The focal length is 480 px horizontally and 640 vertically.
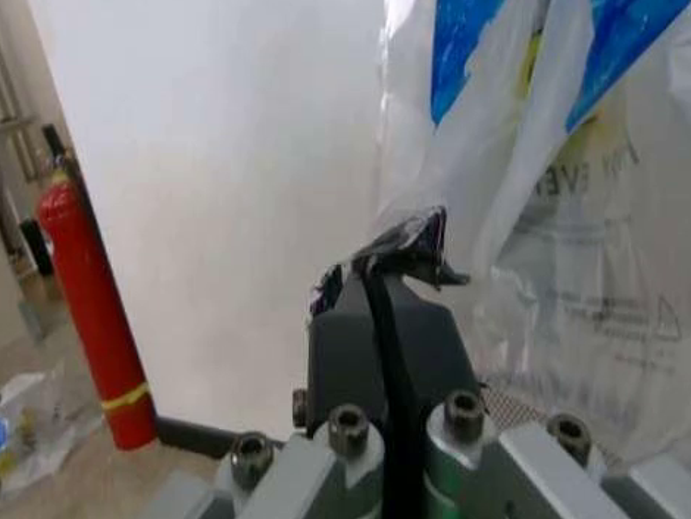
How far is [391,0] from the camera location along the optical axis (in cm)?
46.4

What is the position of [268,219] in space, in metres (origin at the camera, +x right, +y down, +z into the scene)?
(-0.105, -0.039, 0.642)

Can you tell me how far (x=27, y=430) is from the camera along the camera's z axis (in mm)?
1056

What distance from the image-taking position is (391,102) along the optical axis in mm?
470

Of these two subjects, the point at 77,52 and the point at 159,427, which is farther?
the point at 159,427

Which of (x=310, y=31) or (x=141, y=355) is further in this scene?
(x=141, y=355)

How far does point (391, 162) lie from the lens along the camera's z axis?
0.481 m

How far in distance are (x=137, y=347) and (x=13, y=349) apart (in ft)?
4.243

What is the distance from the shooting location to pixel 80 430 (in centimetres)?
112.4

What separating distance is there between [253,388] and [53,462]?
0.608 m

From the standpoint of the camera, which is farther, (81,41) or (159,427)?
(159,427)

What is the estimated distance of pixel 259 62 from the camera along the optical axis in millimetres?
582

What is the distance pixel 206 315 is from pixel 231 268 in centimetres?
10.4

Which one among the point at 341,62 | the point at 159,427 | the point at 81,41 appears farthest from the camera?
the point at 159,427

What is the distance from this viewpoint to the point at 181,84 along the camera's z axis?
65.8 cm

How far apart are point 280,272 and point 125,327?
48.5cm

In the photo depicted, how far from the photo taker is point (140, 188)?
2.522 ft

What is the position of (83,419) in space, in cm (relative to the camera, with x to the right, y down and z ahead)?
(-66.4, 30.3, 115.3)

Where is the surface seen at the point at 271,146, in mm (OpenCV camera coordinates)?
(-95, -107, 606)

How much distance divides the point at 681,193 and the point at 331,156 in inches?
13.52

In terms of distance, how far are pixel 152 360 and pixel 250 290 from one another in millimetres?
338

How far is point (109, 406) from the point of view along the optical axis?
0.991 meters

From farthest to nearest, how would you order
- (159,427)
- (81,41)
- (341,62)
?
(159,427)
(81,41)
(341,62)
